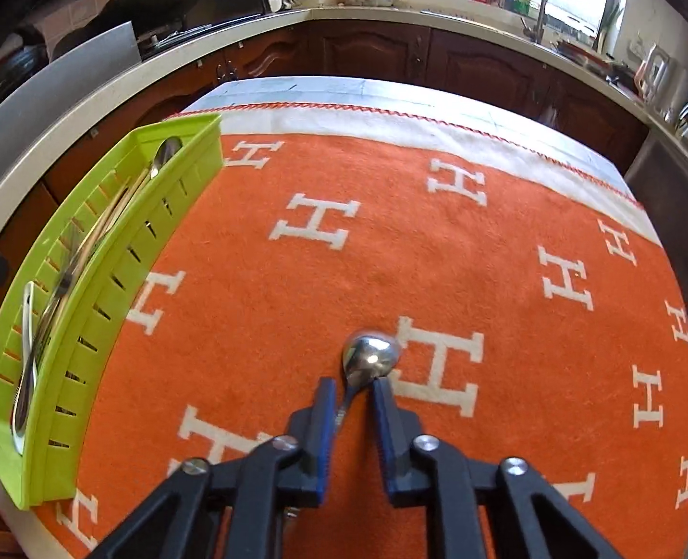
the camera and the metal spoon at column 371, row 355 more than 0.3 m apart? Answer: Nope
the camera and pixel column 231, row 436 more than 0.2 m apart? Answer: Nope
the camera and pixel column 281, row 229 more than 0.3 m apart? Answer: Nope
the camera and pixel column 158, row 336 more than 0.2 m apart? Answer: Nope
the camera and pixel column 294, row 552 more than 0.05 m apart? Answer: Yep
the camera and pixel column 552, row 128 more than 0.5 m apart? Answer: Yep
